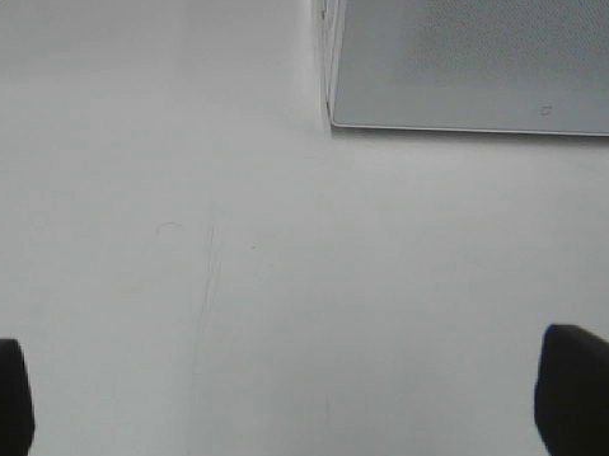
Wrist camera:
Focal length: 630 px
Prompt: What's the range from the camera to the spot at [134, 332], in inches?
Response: Depth: 15.8in.

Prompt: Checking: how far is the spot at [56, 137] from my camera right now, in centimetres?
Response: Depth: 52.1cm.

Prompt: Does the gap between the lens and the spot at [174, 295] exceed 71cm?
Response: No

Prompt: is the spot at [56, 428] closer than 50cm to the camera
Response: Yes

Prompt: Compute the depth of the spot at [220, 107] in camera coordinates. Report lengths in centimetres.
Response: Approximately 55.5cm.

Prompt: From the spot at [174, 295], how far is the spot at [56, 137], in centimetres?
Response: About 19.6cm apart.

